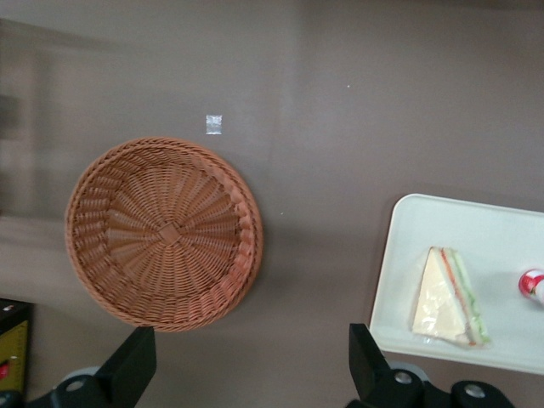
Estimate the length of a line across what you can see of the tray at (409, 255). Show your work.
Real size ≈ 26.8 cm
Opposite edges: (454, 361), (478, 203)
Apparent size = √((478 - 454)² + (361 - 203)²) = 160 px
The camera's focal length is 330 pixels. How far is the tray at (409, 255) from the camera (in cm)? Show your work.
Depth = focal length · real size / apparent size = 330 · 26.8 / 160 = 55.3 cm
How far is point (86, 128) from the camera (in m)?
0.53
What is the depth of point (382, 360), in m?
0.11
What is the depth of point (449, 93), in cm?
50.7
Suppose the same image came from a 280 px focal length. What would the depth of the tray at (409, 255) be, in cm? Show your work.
Depth = focal length · real size / apparent size = 280 · 26.8 / 160 = 46.9 cm
